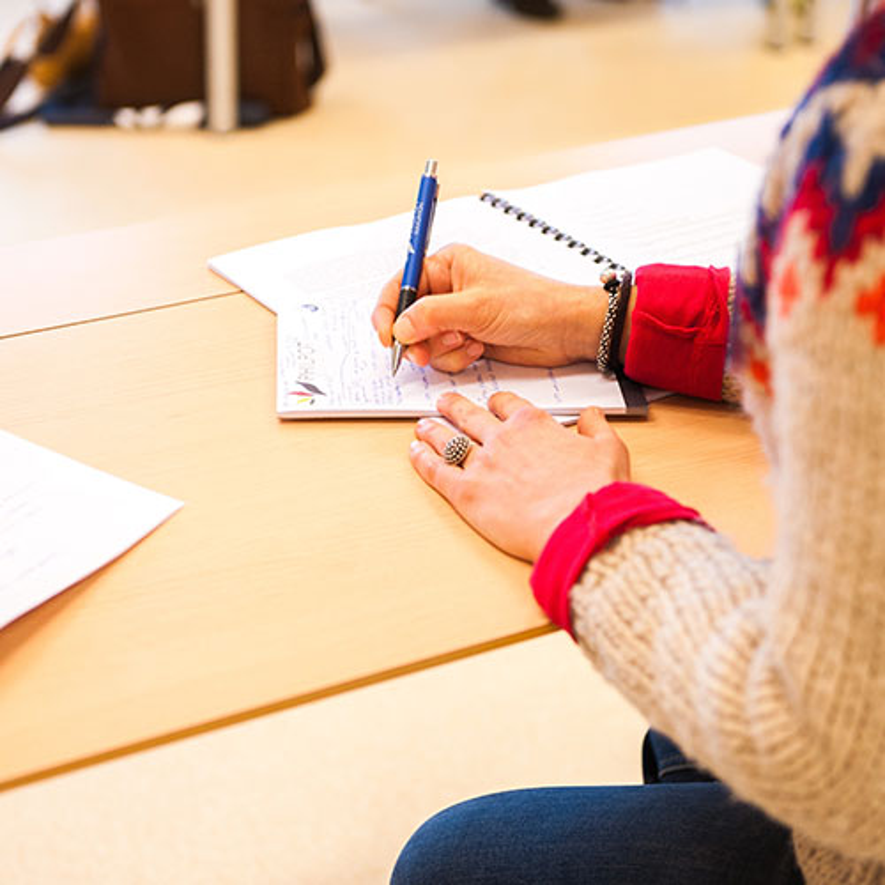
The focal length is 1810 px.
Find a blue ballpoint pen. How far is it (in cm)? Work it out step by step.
Location: (416, 248)
Endpoints: (393, 374), (434, 160)
Size in the image = sqrt((434 - 393)^2 + (374 - 160)^2) = 218 px
Physical size: about 13.4 cm
Depth = focal length * physical size / size in the image = 1810 * 13.4 / 218 = 111.3 cm
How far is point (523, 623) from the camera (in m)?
0.917
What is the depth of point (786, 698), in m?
0.819
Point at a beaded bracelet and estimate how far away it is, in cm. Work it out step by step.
Location: (613, 317)
Endpoints: (604, 372), (625, 271)
Size in the image = sqrt((625 - 604)^2 + (372 - 271)^2) = 103 px
Physical size: about 6.2 cm
Depth = focal length * physical size / size in the image = 1810 * 6.2 / 103 = 109.0 cm
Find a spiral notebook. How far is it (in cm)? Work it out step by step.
Location: (501, 230)
Endpoints: (278, 347), (751, 199)
Size in the image = sqrt((751 - 278)^2 + (347 - 199)^2) = 496 px
Physical size: about 32.8 cm
Depth = focal length * physical size / size in the image = 1810 * 32.8 / 496 = 119.7 cm
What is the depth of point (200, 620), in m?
0.916
